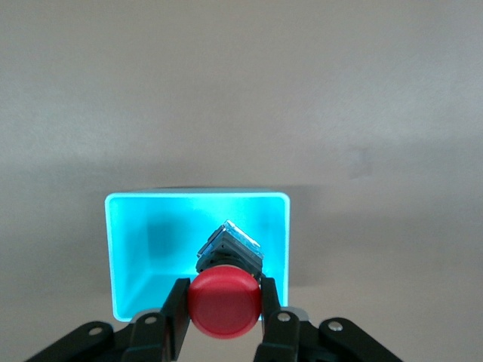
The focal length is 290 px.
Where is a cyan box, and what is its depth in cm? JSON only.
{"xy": [160, 226], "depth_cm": 29.4}
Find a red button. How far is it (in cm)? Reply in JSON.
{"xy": [223, 294], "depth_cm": 13.9}
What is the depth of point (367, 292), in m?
0.312
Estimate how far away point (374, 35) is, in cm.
27.4
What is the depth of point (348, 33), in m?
0.273
